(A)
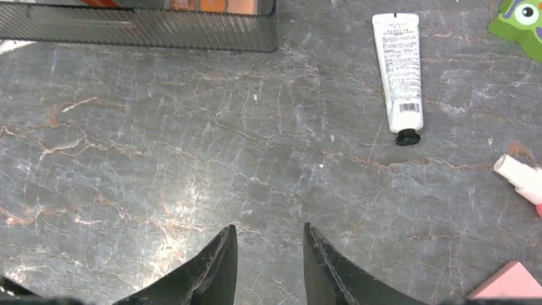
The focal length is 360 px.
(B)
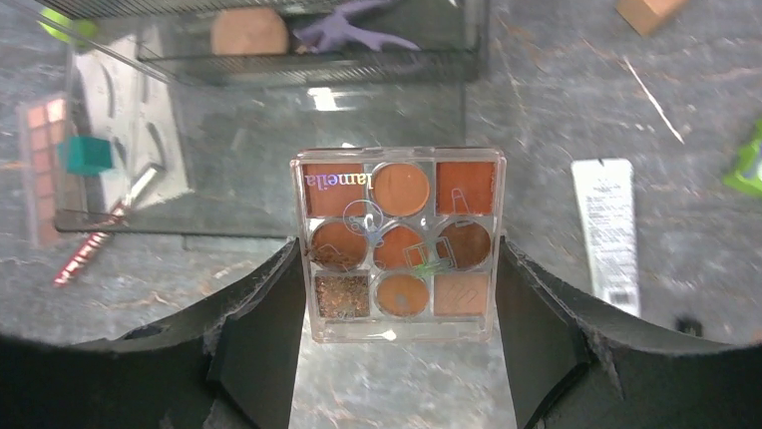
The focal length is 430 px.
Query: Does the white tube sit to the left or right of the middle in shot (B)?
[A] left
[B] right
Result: B
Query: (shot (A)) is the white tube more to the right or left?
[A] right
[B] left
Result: A
